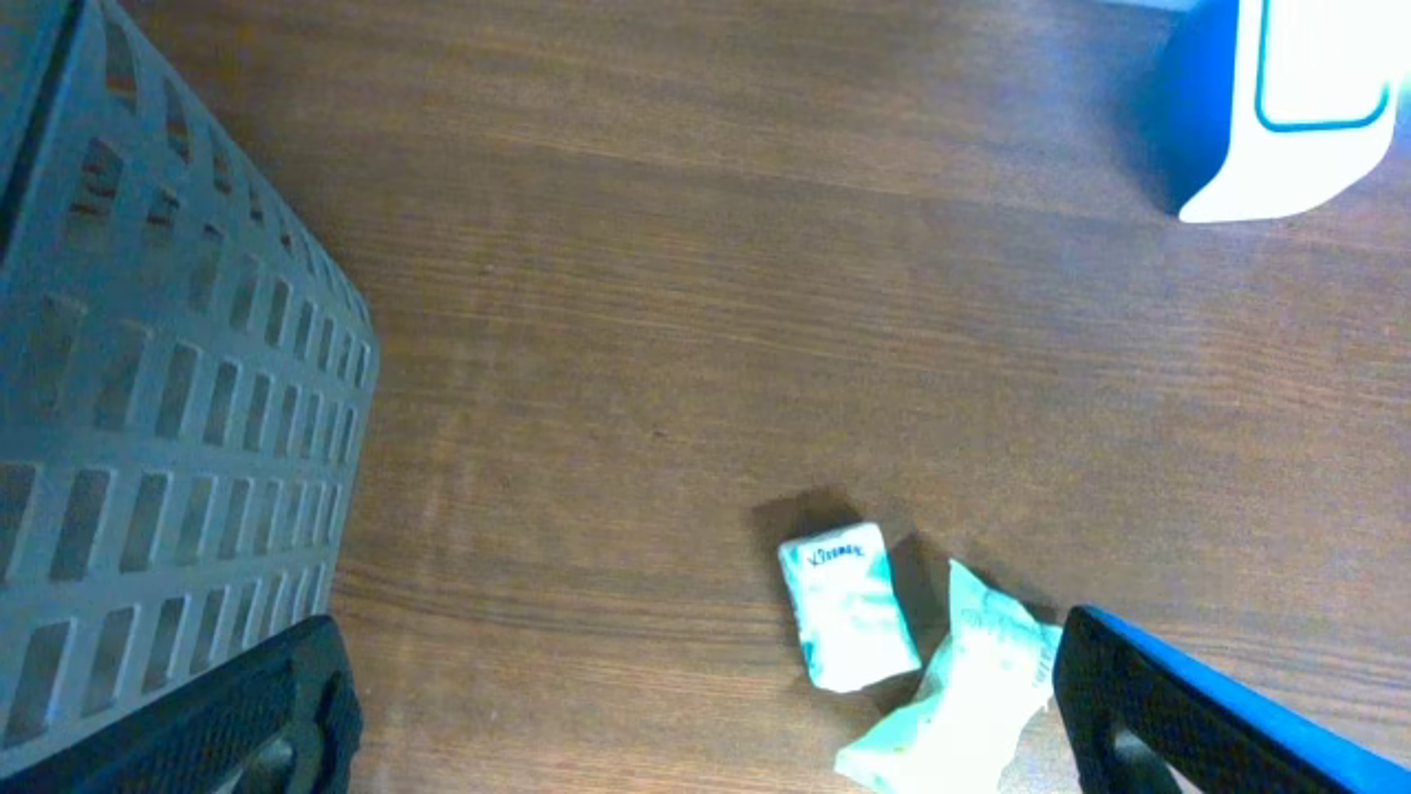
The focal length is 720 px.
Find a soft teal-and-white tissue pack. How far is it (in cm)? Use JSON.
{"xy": [854, 638], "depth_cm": 35.1}
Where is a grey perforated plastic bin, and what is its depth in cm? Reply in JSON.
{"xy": [188, 342], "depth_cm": 21.3}
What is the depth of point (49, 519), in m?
0.168
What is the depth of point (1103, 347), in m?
0.417
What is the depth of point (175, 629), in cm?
22.8
